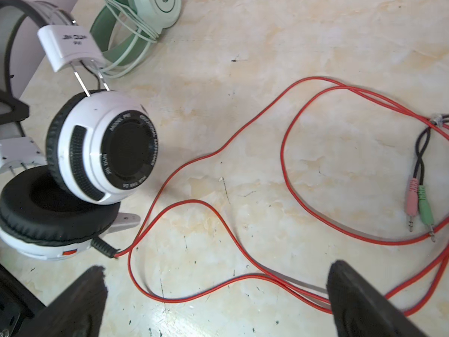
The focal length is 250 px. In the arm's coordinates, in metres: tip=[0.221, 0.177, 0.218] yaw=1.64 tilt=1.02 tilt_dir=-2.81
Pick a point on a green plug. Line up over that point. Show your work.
Green plug: pixel (425, 209)
Spot straight below the gripper: (290, 276)
Gap right in the picture ≈ 0.132 m
Gap up in the picture ≈ 0.050 m
Picture right, in the arm's axes = (cos(yaw), sin(yaw)) = (cos(1.64), sin(1.64)) = (-0.069, 0.998)
Picture up, in the arm's axes = (-sin(yaw), cos(yaw)) = (-0.998, -0.069)
Move = gap right · picture right + gap up · picture up = 0.132 · (-0.069, 0.998) + 0.050 · (-0.998, -0.069) = (-0.059, 0.128) m
New position = tip + move = (0.221, 0.177) + (-0.059, 0.128) = (0.162, 0.305) m
Distance to move = √((-0.059)² + 0.128²) = 0.141 m
Already lined up (within 0.02 m)? 0.141 ≥ 0.02, so no
